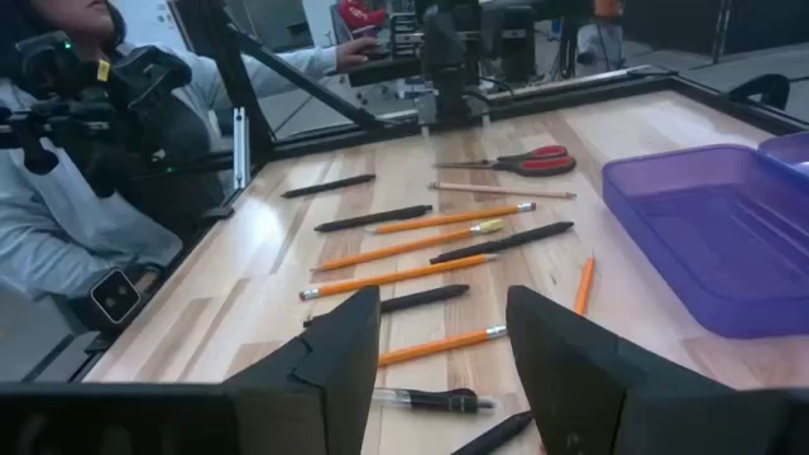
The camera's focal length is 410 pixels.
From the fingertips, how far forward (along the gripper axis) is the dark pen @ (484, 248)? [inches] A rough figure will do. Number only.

10

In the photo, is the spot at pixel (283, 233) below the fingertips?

no

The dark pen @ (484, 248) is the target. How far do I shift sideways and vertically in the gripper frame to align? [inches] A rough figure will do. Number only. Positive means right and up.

2, -4

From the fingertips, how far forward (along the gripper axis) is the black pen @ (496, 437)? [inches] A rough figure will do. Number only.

3

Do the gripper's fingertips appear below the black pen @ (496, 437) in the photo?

no

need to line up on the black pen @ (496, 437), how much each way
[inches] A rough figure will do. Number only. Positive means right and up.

2, -5

